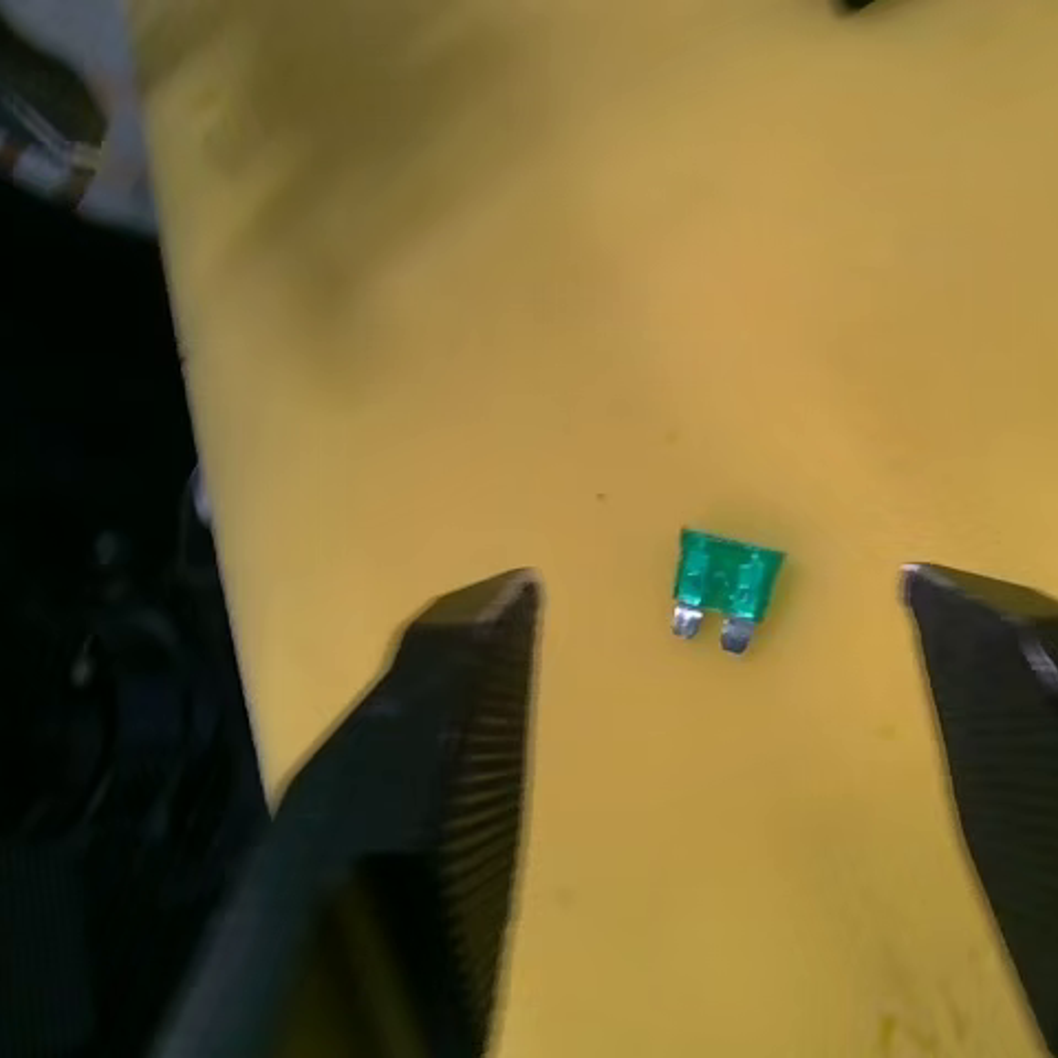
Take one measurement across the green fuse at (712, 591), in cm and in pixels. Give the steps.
Physical size ≈ 1.7 cm
Edge pixels: (676, 582), (768, 605)
Size in pixels = √((768 − 676)² + (605 − 582)²) = 95 px
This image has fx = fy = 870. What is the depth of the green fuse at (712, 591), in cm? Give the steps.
Depth = focal length × physical size ÷ size in pixels = 870 × 1.7 ÷ 95 = 15.6 cm
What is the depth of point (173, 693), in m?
0.289
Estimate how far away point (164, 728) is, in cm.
28.2
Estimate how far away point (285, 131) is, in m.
0.243
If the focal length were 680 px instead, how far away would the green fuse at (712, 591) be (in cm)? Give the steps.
Depth = focal length × physical size ÷ size in pixels = 680 × 1.7 ÷ 95 = 12.2 cm
